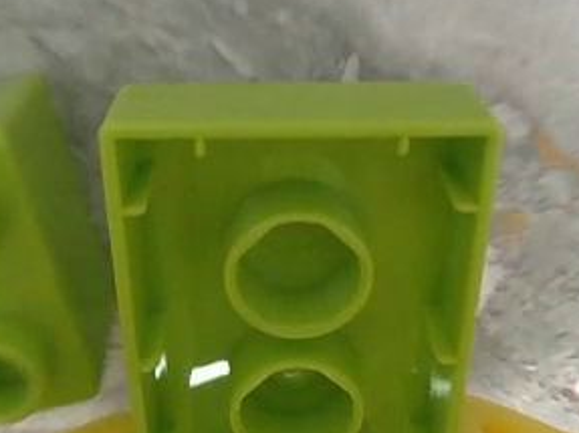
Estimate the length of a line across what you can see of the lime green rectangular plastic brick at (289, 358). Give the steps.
Real span ≈ 3.1 cm
Edge pixels: (128, 358), (469, 358)
Span in the image = 469 - 128 = 341 px
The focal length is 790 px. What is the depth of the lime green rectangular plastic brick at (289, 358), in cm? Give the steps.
Depth = focal length × real span / span in the image = 790 × 3.1 / 341 = 7.2 cm
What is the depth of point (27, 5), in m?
0.086
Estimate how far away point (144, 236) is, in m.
0.072
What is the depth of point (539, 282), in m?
0.104
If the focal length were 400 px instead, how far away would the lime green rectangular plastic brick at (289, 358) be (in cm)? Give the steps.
Depth = focal length × real span / span in the image = 400 × 3.1 / 341 = 3.6 cm
